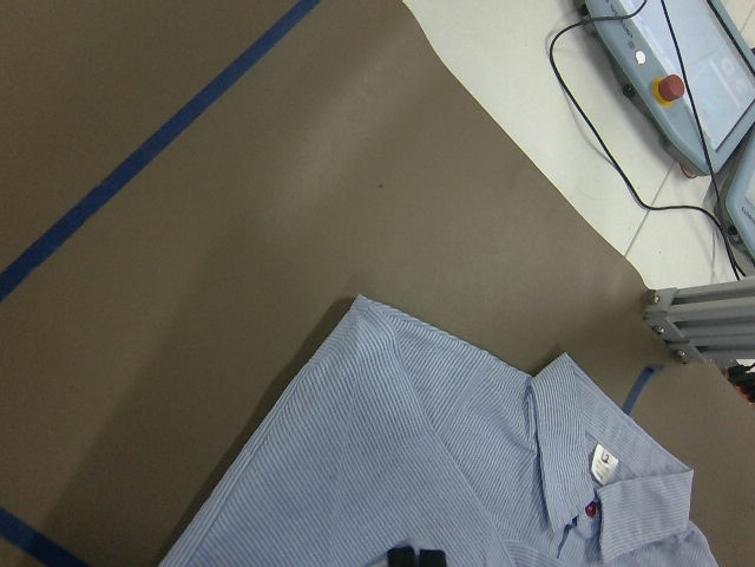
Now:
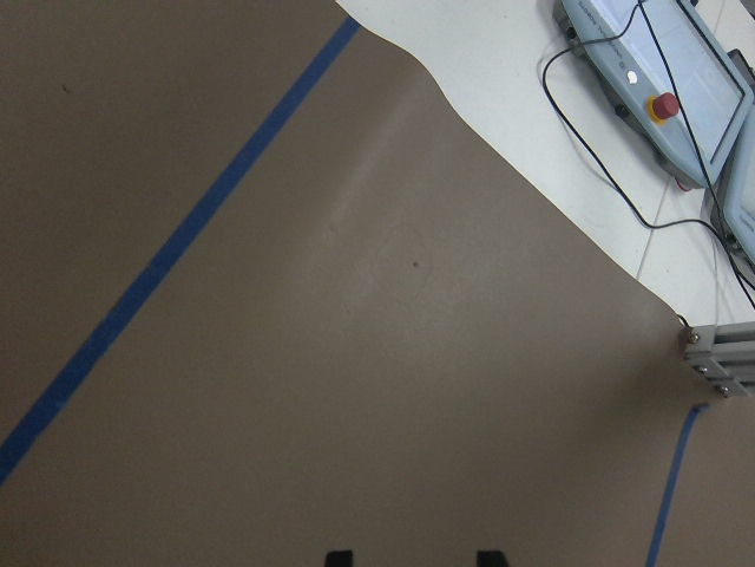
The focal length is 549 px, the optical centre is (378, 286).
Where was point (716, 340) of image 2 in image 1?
[674, 302]
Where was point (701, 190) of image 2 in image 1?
[706, 179]
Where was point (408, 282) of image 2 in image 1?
[373, 201]
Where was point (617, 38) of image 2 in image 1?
[629, 17]
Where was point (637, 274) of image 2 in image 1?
[626, 251]
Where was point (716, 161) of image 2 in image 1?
[723, 150]
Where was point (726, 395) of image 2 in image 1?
[683, 360]
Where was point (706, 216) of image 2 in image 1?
[709, 206]
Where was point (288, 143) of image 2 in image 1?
[276, 64]
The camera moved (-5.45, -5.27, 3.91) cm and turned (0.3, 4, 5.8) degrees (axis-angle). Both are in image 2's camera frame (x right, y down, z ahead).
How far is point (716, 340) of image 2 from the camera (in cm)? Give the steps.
In image 1: (674, 302)
Lens distortion: small
Corrected for the turn = (674, 302) rotated by (-0.3, -4, -5.8) degrees = (627, 277)
Shift in x = 627 - 716 = -89 px
Pixels from centre = 627 - 378 = 249 px
Depth = (focal length * move right - pixels from centre * move ahead) / shift = (549 * (-5.45) - 249 * 3.91) / (-89) = (-2992.05 - 973.59) / (-89) = -3965.64 / (-89) = 44.6 cm
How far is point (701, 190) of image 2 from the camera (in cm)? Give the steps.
In image 1: (706, 179)
Lens distortion: small
Corrected for the turn = (706, 179) rotated by (-0.3, -4, -5.8) degrees = (644, 156)
Shift in x = 644 - 701 = -57 px
Pixels from centre = 644 - 378 = 266 px
Depth = (focal length * move right - pixels from centre * move ahead) / shift = (549 * (-5.45) - 266 * 3.91) / (-57) = (-2992.05 - 1040.06) / (-57) = -4032.11 / (-57) = 70.7 cm
